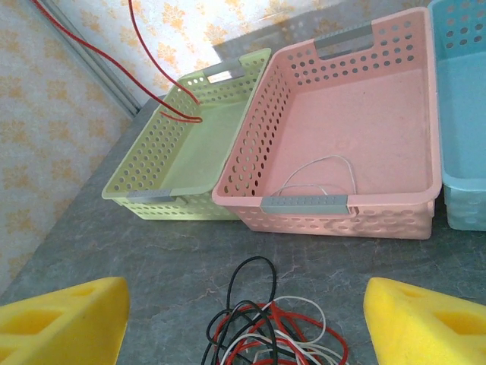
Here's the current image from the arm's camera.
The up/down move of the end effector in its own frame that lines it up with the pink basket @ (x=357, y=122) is 3.3 cm down.
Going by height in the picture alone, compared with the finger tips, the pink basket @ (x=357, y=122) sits higher.
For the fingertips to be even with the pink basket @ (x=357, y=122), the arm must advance 32.8 cm.
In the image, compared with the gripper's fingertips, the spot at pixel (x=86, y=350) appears lower.
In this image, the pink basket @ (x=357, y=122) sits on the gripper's right.
